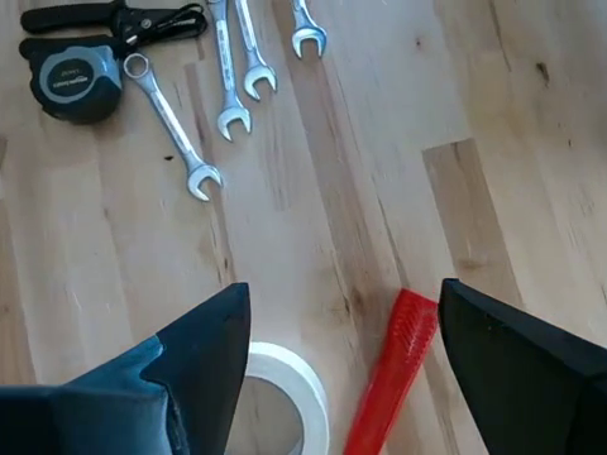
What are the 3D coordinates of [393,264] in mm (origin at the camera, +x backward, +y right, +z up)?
(-326, 72, -30)

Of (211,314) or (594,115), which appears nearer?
(211,314)

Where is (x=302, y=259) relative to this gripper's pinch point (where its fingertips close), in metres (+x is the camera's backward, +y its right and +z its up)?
(-0.222, -0.013, -0.007)

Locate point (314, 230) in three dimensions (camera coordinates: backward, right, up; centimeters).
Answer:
(-33.3, 0.9, -0.3)

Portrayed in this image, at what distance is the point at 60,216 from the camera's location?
0.350m

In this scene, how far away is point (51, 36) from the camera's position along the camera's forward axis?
1.200ft

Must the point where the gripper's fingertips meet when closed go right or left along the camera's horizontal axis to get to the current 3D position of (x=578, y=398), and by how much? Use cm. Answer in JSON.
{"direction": "right", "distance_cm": 2.7}

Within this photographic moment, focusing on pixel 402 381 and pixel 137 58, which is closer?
pixel 402 381

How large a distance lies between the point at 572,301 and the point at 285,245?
0.229m

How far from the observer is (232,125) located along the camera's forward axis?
34.6cm

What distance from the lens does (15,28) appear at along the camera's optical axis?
1.211 ft

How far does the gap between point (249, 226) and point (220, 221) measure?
0.081 ft

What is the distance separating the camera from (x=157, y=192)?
0.345 metres

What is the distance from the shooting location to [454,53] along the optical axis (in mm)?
338

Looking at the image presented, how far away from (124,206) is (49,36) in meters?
0.172

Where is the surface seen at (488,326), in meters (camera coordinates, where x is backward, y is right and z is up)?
(-0.080, 0.037, -0.020)

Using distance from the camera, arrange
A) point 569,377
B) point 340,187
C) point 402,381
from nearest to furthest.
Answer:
point 569,377, point 402,381, point 340,187

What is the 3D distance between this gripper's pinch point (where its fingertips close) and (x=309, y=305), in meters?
0.223

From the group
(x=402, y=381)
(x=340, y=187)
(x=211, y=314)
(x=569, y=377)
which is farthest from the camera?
(x=340, y=187)

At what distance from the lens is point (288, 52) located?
349 mm

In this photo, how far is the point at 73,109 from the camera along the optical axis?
0.323 metres

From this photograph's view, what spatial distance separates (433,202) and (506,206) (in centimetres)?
5.8

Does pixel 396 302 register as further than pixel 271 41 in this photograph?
No

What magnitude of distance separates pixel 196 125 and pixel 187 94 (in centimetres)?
2.9

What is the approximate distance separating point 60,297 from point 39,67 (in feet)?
0.615

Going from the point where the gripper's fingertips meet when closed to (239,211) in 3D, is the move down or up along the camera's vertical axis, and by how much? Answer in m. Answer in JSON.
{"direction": "up", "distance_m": 0.032}

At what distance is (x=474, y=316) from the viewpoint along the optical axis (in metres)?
0.085
